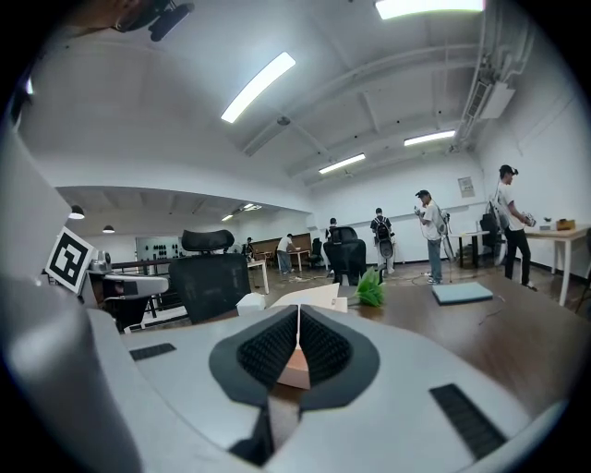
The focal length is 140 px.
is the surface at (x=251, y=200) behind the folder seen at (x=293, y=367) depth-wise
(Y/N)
Y.
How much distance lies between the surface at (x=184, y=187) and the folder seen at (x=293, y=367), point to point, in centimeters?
Just about 296.0 centimeters.
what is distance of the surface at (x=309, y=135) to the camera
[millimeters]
It's 2635 millimeters away.
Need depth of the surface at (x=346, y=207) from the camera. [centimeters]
Around 451.6 centimeters.
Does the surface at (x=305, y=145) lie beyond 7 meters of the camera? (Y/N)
N.
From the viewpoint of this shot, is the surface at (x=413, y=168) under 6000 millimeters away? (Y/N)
Y.
